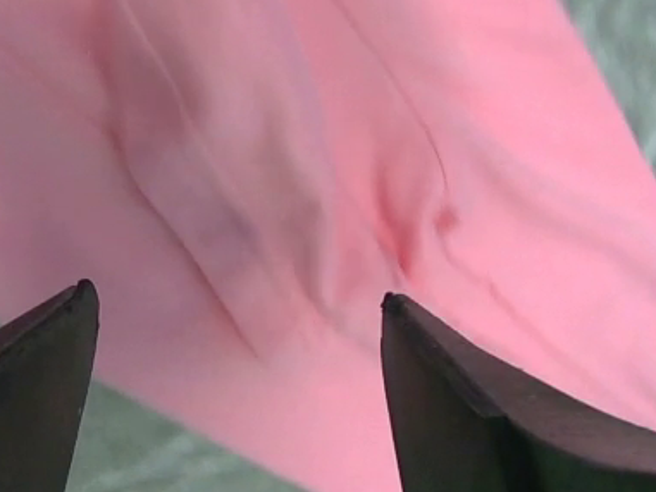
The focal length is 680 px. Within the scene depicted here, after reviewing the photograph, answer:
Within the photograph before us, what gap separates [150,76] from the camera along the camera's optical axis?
0.620 feet

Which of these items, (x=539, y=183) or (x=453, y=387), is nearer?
(x=453, y=387)

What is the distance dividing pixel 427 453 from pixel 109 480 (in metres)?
0.177

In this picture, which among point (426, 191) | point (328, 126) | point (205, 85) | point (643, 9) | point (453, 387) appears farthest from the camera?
point (643, 9)

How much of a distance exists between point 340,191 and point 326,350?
0.068 meters

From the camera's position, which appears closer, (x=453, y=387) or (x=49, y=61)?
(x=453, y=387)

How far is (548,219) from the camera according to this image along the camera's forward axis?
1.055 ft

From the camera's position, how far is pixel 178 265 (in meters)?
0.221

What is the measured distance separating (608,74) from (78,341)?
26.2cm

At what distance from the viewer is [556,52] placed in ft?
0.925

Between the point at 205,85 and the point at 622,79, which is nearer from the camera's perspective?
the point at 205,85

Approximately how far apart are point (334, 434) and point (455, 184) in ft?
0.388

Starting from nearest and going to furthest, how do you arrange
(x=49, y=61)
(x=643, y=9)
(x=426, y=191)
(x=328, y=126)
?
1. (x=49, y=61)
2. (x=328, y=126)
3. (x=426, y=191)
4. (x=643, y=9)

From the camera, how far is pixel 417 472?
0.120 meters

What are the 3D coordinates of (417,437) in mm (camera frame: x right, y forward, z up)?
(15, 120, -33)

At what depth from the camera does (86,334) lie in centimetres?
14.1

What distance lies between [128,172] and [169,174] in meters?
0.013

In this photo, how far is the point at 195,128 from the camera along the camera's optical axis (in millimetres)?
203

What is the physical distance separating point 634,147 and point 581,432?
0.289m

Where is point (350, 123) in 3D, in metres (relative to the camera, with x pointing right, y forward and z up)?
(0.008, 0.240, 0.044)

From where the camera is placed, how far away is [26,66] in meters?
0.170

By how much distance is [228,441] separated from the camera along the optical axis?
10.56 inches

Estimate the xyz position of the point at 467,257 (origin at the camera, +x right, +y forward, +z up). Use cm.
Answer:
(6.0, 29.8, -0.5)
